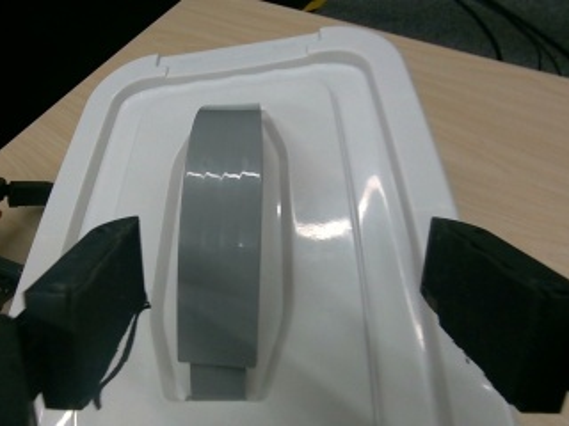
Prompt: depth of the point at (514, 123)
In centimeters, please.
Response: Approximately 33.1cm.

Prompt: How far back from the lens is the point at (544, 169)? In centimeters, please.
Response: About 30.6cm from the camera.

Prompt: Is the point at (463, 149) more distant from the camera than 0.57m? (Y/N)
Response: N

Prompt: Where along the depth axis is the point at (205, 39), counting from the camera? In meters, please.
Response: The camera is 0.446m from the point at (205, 39).

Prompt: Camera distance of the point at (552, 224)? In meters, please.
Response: That's 0.282m.

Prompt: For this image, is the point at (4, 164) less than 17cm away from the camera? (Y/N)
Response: N

